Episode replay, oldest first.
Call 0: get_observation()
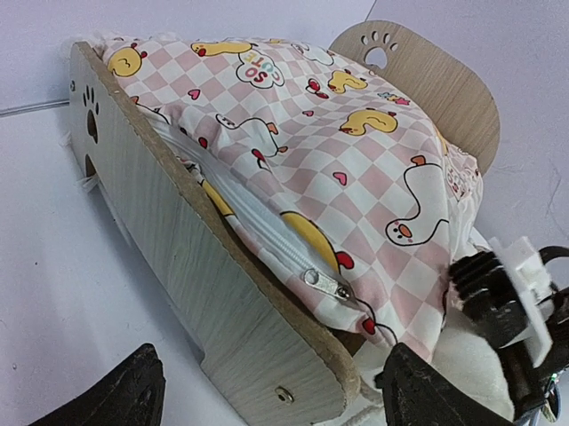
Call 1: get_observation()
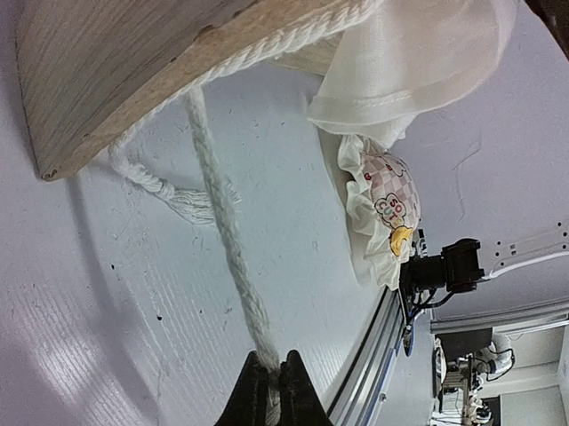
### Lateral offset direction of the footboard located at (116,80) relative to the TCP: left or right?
Left.

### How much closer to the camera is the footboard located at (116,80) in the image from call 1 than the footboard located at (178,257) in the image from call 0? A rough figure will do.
107 millimeters.

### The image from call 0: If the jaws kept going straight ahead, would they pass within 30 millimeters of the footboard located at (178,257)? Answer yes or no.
No.

